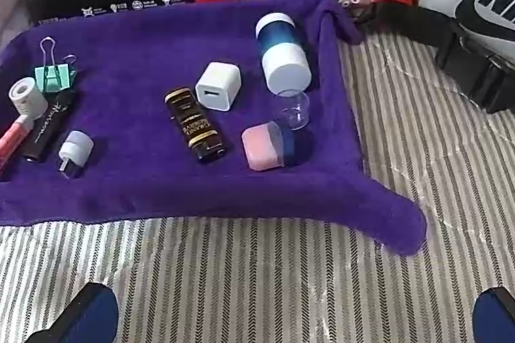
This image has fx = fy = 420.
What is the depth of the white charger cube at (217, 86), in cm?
32.8
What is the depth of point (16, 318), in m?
0.23
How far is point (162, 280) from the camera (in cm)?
25.0
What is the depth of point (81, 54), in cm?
37.7
